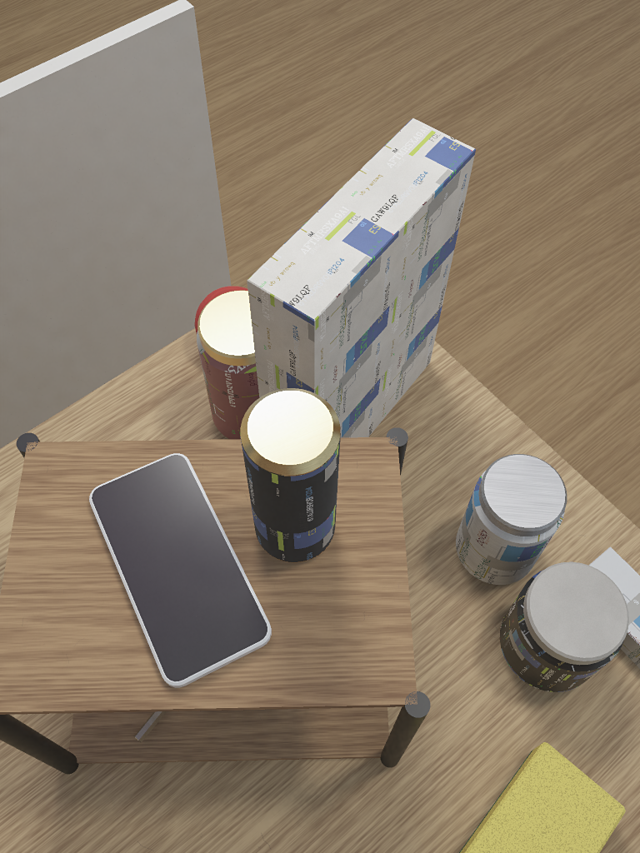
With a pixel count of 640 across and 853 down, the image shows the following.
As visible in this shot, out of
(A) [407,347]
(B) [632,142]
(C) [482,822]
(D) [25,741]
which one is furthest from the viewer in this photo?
(B) [632,142]

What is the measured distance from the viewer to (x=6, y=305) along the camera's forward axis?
1.042 m

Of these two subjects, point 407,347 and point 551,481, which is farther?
point 407,347

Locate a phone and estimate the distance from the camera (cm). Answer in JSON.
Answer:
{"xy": [179, 570], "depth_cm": 52.8}

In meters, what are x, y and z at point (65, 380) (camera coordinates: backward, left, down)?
(-1.222, 0.374, -0.068)

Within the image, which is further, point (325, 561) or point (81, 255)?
point (81, 255)

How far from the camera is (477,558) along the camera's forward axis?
0.718m

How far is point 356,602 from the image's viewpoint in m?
0.527

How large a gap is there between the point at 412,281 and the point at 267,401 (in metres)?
0.270

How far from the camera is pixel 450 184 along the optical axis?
61.9cm

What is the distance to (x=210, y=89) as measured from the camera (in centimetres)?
219.8

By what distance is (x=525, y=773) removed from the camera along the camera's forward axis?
636 millimetres

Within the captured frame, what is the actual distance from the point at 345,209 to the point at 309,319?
0.326ft

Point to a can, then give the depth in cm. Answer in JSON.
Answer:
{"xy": [292, 471], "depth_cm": 42.6}

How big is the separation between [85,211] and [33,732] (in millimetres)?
662

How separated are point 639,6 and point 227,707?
2.537 m

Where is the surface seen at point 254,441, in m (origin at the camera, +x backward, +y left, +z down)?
(-0.431, 0.034, 0.008)

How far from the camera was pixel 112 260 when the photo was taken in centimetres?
111.1

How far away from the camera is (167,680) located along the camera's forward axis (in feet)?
1.622
